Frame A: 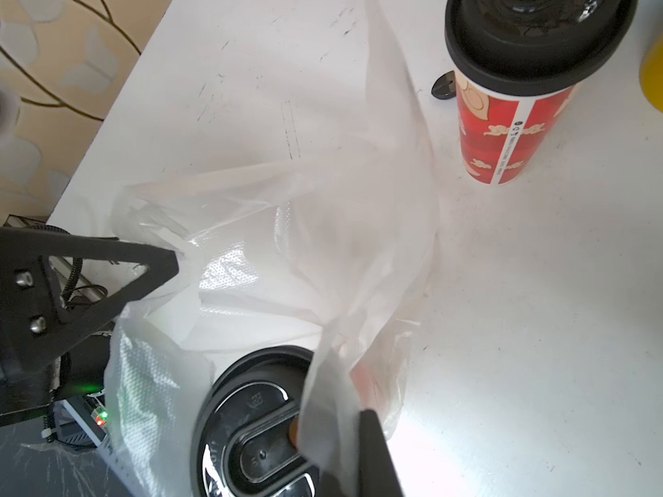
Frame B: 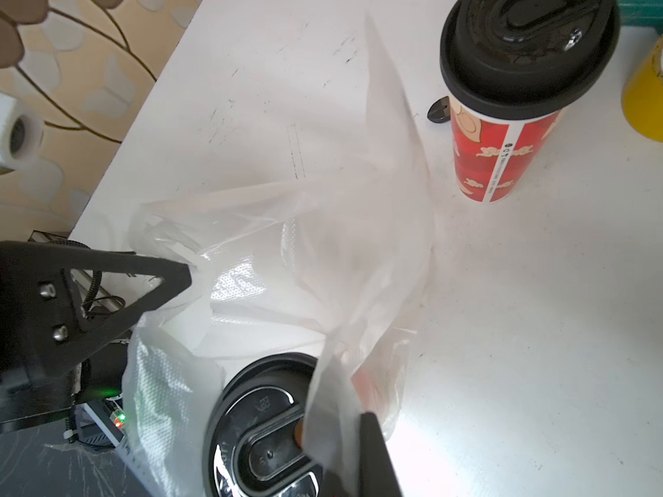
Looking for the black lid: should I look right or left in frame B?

Right.

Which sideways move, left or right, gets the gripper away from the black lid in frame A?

Left.

